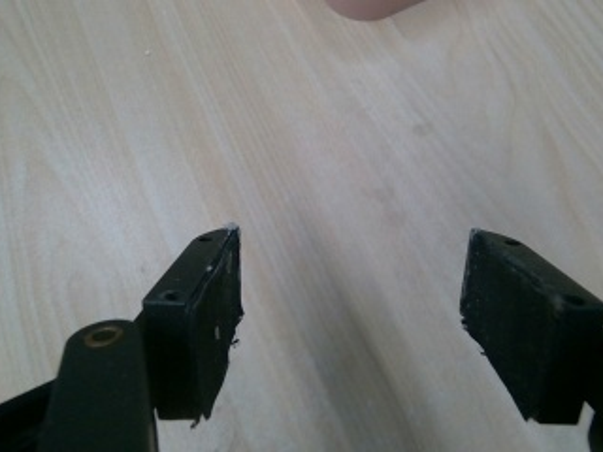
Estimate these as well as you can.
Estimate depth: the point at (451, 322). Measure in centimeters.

Estimated at 14.6 centimeters.

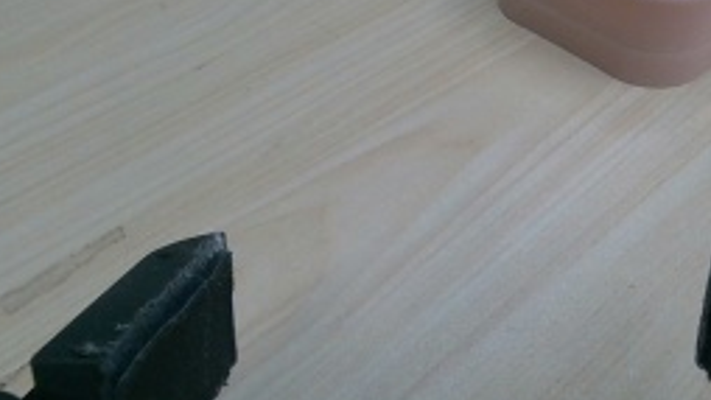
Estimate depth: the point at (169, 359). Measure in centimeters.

Estimated at 7.5 centimeters.

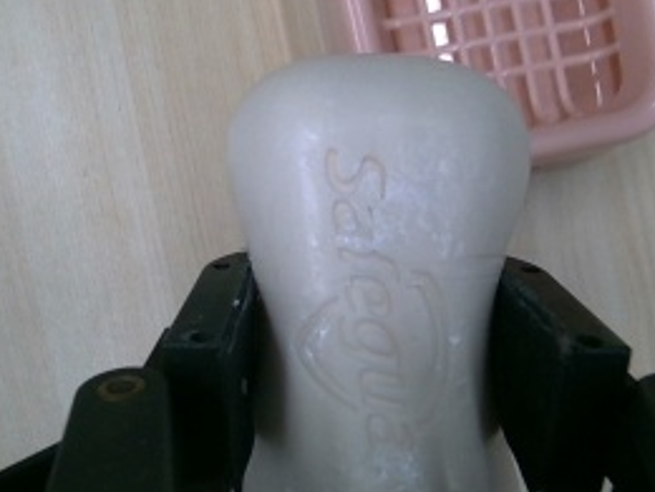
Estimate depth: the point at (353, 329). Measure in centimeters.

Estimated at 6.9 centimeters.

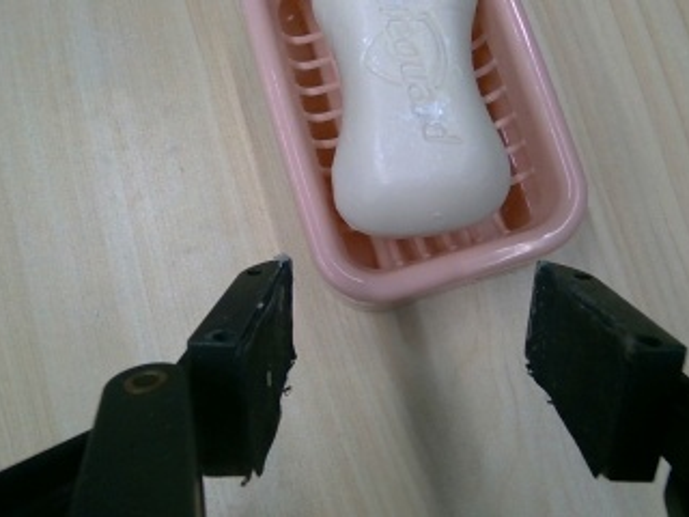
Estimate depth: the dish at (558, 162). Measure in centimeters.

Estimated at 13.7 centimeters.

